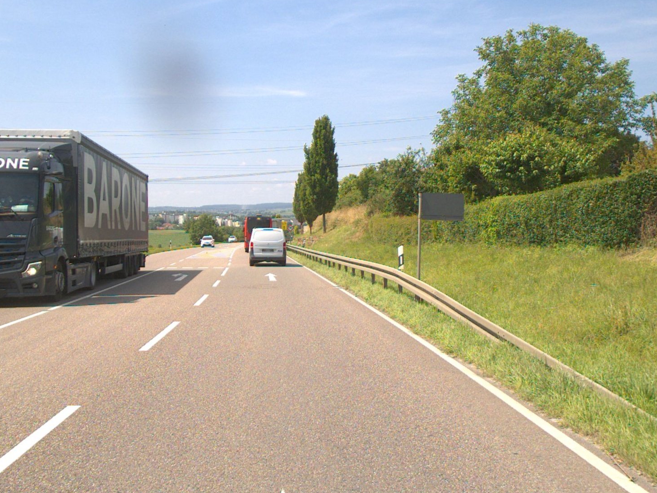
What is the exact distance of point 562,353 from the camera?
28.0 feet

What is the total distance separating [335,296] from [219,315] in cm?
526

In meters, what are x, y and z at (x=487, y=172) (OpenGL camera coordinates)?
(5.43, 2.43, -25.10)

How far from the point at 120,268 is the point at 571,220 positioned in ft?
48.9

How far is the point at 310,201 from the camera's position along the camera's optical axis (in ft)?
228

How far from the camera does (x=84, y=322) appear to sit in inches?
507

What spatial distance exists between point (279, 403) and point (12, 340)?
577 cm

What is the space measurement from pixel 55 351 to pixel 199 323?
339 cm

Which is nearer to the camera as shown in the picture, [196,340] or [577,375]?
[577,375]

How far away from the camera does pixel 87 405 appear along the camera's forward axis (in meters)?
6.54

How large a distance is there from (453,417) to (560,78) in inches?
1551

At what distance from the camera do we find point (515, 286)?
1479cm

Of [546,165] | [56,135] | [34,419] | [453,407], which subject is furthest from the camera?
[546,165]

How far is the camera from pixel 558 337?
1016 centimetres

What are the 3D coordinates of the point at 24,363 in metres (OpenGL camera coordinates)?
(-3.66, -1.34, -8.68)

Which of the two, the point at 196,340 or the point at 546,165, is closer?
the point at 196,340

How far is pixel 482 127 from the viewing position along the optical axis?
143 feet

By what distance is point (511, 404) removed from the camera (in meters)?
6.68

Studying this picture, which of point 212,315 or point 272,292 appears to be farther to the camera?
point 272,292

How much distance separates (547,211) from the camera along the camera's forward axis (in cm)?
1934

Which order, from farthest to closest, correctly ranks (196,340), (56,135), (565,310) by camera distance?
(56,135) > (565,310) > (196,340)

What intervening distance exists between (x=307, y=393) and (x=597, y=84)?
37.7 meters

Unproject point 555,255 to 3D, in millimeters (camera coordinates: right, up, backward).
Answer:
(5319, -199, -17213)
